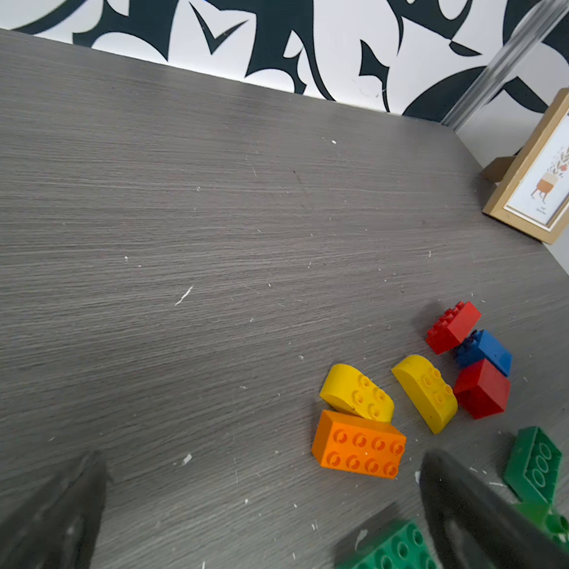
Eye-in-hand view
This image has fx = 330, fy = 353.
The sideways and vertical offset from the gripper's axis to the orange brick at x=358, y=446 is 0.072 metres to the right and 0.114 metres down.
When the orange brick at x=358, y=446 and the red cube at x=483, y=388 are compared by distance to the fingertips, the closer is the orange brick.
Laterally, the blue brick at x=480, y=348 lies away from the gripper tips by 0.226 metres to the right.
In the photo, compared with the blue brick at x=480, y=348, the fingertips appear lower.
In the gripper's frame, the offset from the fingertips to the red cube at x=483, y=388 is 0.210 metres to the right, 0.132 metres down and 0.171 metres forward.
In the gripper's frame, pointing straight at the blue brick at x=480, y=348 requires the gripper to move down.
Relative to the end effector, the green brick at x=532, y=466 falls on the right.
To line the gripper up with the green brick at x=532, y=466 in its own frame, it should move 0.250 metres to the right and 0.186 metres down.
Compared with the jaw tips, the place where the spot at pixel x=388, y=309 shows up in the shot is higher.
